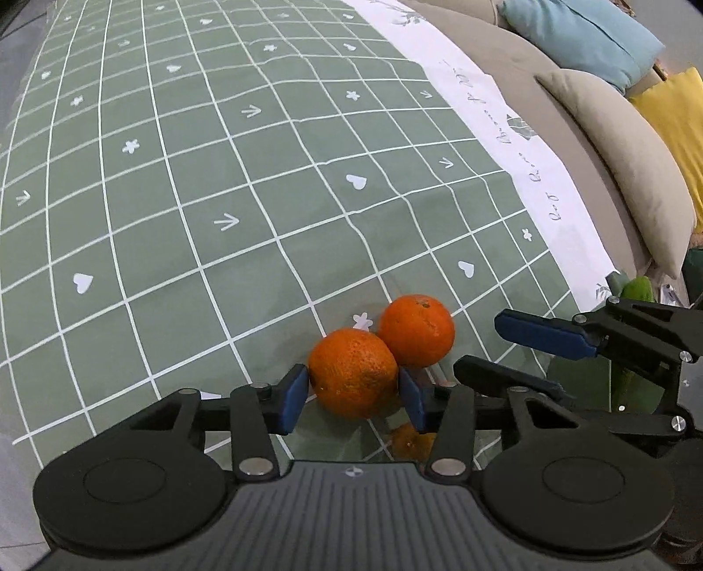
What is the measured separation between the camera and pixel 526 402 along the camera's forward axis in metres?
0.08

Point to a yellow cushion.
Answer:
(677,114)

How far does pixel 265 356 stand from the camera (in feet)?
0.56

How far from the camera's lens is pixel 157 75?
0.21 metres

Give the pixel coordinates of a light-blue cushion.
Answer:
(584,39)

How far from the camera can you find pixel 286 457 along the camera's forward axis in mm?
159

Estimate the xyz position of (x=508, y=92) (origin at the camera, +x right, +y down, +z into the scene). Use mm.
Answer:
(240, -311, 396)

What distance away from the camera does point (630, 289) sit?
0.18 m

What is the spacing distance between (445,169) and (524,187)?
0.362 ft

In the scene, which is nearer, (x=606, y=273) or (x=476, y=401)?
(x=476, y=401)

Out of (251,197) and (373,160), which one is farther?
(373,160)

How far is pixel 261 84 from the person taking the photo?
0.24 m

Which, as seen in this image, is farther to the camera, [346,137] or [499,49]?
[499,49]

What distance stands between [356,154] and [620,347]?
0.22 metres

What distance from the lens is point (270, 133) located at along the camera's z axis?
222 mm

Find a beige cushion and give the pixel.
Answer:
(623,149)

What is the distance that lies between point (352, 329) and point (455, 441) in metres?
0.09

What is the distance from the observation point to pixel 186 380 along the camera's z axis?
15.4cm

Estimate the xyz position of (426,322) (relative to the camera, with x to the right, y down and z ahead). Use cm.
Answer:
(3.9, 1.5, 17.2)

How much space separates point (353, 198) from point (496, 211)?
5.52 inches
